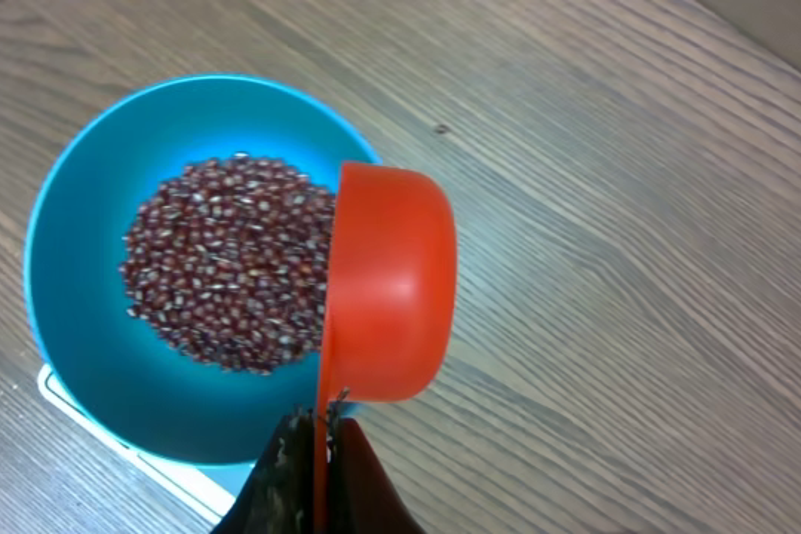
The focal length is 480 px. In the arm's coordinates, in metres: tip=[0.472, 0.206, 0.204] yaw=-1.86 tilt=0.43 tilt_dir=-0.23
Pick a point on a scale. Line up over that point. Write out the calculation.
Scale: pixel (208, 488)
Where the gripper would land: (341, 322)
Offset right in the image ~ -0.079 m
Offset up in the image ~ -0.099 m
Image right, in the arm's axes = (cos(yaw), sin(yaw)) = (cos(-1.86), sin(-1.86)) = (-0.285, -0.958)
Image up, in the arm's axes = (-sin(yaw), cos(yaw)) = (0.958, -0.285)
Move = offset right * image right + offset up * image up = -0.079 * (-0.285, -0.958) + (-0.099) * (0.958, -0.285) = (-0.072, 0.104) m
Goal = tip + move = (0.472, 0.206) + (-0.072, 0.104) = (0.400, 0.310) m
Length of the move = sqrt((-0.072)**2 + 0.104**2) = 0.126 m
Lined up before moving (within 0.02 m)? 0.126 >= 0.02, so no
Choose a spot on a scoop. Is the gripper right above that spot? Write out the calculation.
Scoop: pixel (392, 252)
Where the gripper would land: (341, 322)
Offset right in the image ~ 0.013 m
Offset up in the image ~ 0.038 m
Image right, in the arm's axes = (cos(yaw), sin(yaw)) = (cos(-1.86), sin(-1.86)) = (-0.285, -0.958)
Image up, in the arm's axes = (-sin(yaw), cos(yaw)) = (0.958, -0.285)
Move = offset right * image right + offset up * image up = 0.013 * (-0.285, -0.958) + 0.038 * (0.958, -0.285) = (0.033, -0.023) m
Goal = tip + move = (0.472, 0.206) + (0.033, -0.023) = (0.505, 0.183) m
Length of the move = sqrt(0.033**2 + (-0.023)**2) = 0.040 m
Lined up (within 0.02 m)? 0.040 >= 0.02, so no
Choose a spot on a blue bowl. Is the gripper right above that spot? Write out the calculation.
Blue bowl: pixel (192, 413)
Where the gripper would land: (341, 322)
Offset right in the image ~ -0.071 m
Offset up in the image ~ -0.037 m
Image right, in the arm's axes = (cos(yaw), sin(yaw)) = (cos(-1.86), sin(-1.86)) = (-0.285, -0.958)
Image up, in the arm's axes = (-sin(yaw), cos(yaw)) = (0.958, -0.285)
Move = offset right * image right + offset up * image up = -0.071 * (-0.285, -0.958) + (-0.037) * (0.958, -0.285) = (-0.015, 0.079) m
Goal = tip + move = (0.472, 0.206) + (-0.015, 0.079) = (0.457, 0.285) m
Length of the move = sqrt((-0.015)**2 + 0.079**2) = 0.080 m
Lined up (within 0.02 m)? 0.080 >= 0.02, so no
